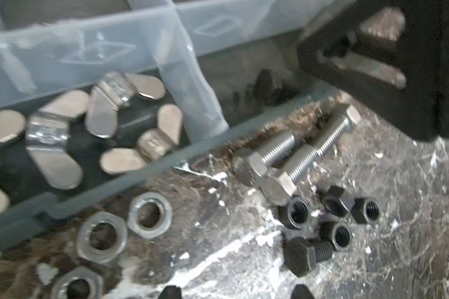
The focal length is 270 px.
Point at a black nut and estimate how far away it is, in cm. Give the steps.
Position in the image: (338, 201)
Edges: (326, 193), (350, 210)
Apparent span = sqrt((350 - 326)^2 + (210 - 193)^2) = 29 px
True span: about 2.1 cm
Depth = focal length * true span / apparent span = 270 * 2.1 / 29 = 19.6 cm
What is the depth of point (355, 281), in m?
0.215
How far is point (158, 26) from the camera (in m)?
0.139
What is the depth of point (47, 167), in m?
0.134
